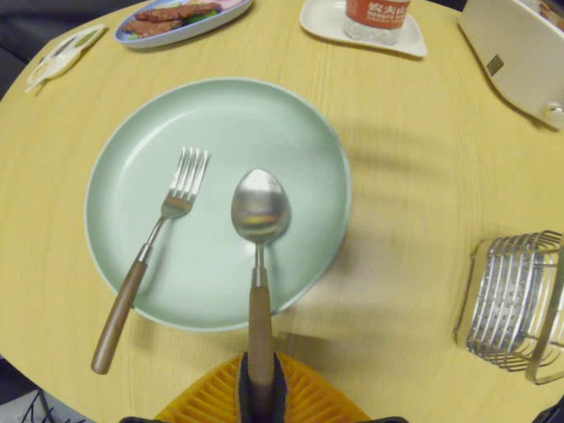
How far is the table at (437, 156) from me, looking through this camera, in centimetres? Number only. Answer: 19.5
Depth estimate for the spoon at (259, 219), please. Measure in centimetres. Number only. Answer: 17.3
I need to know which of the point at (321, 89) and the fork at (132, 285) is farther from the camera. Answer: point at (321, 89)
Find the depth of the pale green plate at (224, 130). Measure in centimetres. Number only. Answer: 20.8
